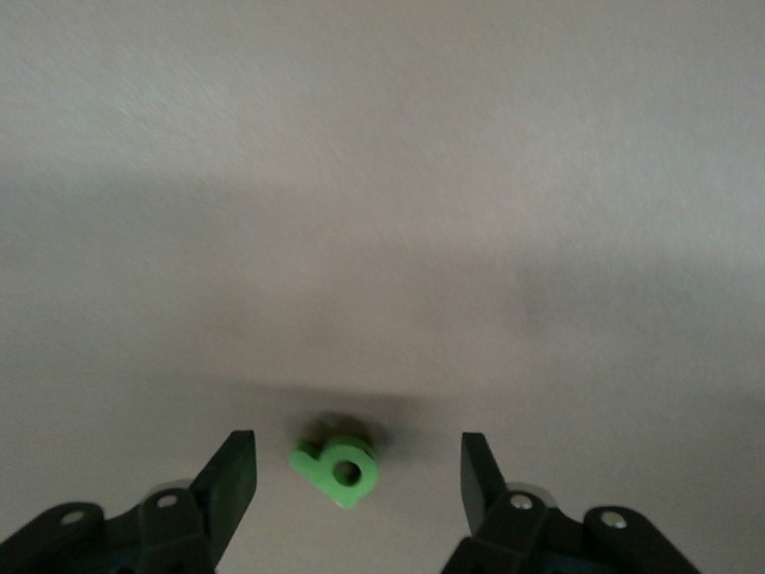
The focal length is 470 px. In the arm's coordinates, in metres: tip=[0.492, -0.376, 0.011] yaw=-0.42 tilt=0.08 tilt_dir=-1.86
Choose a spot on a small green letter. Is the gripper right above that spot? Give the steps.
Small green letter: at (337, 464)
Where the gripper would land: (358, 452)
Gap right in the picture ≈ -0.008 m
Gap up in the picture ≈ -0.006 m
Picture right, in the arm's axes = (cos(yaw), sin(yaw)) = (cos(-0.42), sin(-0.42)) = (0.913, -0.408)
Picture up, in the arm's axes = (-sin(yaw), cos(yaw)) = (0.408, 0.913)
Move = gap right * picture right + gap up * picture up = -0.008 * (0.913, -0.408) + (-0.006) * (0.408, 0.913) = (-0.010, -0.002) m
New position = tip + move = (0.492, -0.376) + (-0.010, -0.002) = (0.482, -0.378) m
Distance to move = sqrt((-0.010)^2 + (-0.002)^2) = 0.010 m
Lined up (within 0.02 m)? 0.010 < 0.02, so yes
